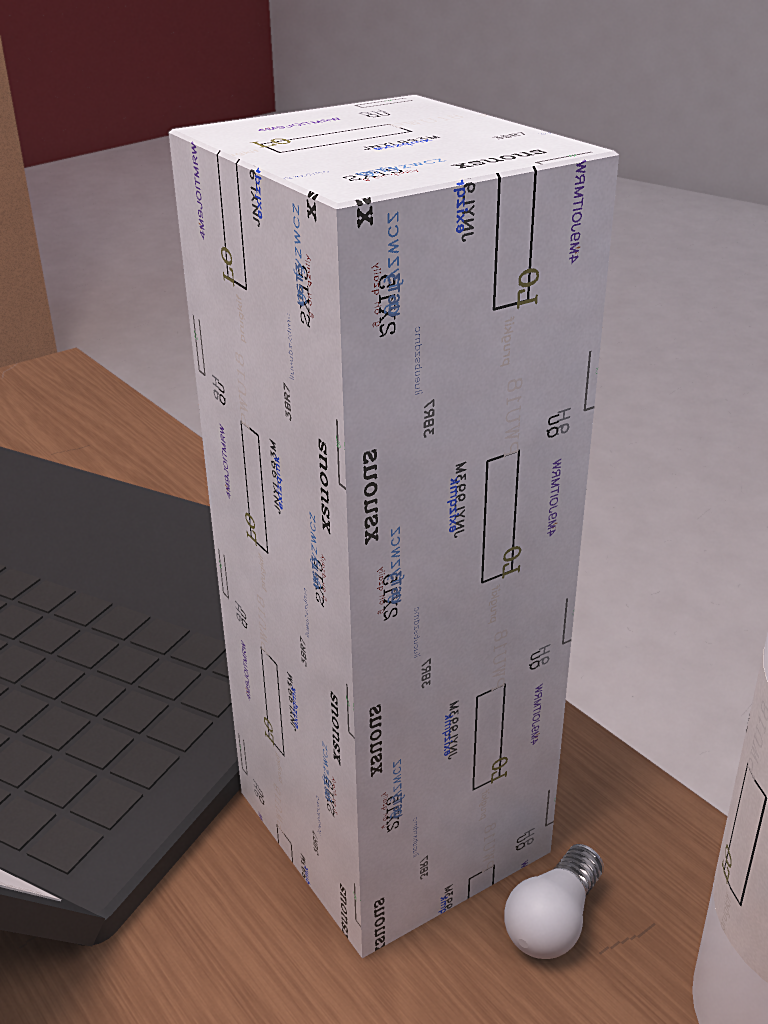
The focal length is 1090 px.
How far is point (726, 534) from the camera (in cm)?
174.6
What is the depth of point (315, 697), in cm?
28.0
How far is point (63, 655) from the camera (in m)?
0.408
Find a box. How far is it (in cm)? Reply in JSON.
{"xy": [396, 479], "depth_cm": 23.6}
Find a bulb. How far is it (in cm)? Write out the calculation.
Location: (553, 904)
Edges: (517, 885), (582, 909)
Size in pixels = sqrt((582 - 517)^2 + (909 - 885)^2) = 69 px
Actual size: about 1.9 cm
Depth = focal length * actual size / size in pixels = 1090 * 1.9 / 69 = 30.0 cm
